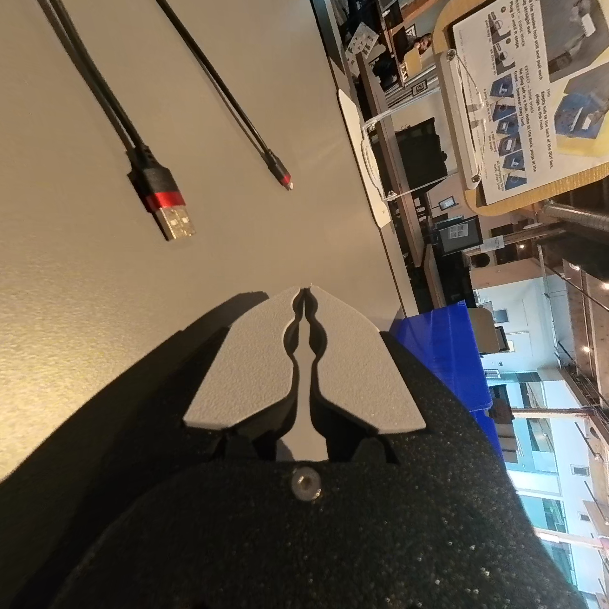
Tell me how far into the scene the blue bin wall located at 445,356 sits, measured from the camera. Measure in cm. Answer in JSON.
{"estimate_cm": 29.2}

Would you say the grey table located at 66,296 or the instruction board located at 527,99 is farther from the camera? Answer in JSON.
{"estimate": "instruction board"}

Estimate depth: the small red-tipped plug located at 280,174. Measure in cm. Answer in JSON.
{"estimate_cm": 19.1}

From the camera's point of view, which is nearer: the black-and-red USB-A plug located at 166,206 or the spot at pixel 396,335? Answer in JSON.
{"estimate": "black-and-red USB-A plug located at 166,206"}

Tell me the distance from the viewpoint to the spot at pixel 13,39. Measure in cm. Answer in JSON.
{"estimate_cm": 7.9}

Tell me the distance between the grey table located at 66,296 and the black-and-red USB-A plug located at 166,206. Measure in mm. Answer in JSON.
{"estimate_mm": 49}

